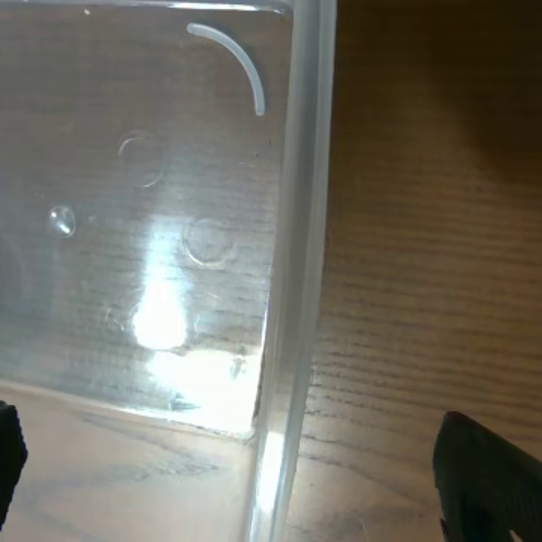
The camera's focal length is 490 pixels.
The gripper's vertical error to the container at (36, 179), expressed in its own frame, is 0.9 inches up.
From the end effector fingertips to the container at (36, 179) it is 5.6 inches.
